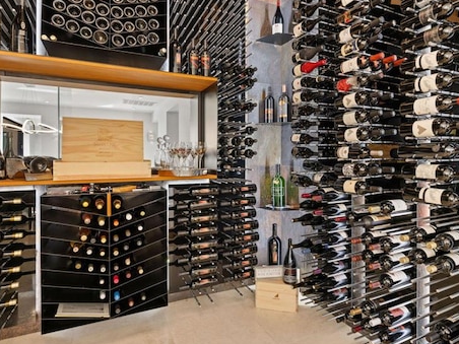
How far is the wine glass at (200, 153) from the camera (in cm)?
239.1
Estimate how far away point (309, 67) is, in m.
2.190
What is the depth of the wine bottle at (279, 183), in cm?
269.1
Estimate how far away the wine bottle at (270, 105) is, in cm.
270.5
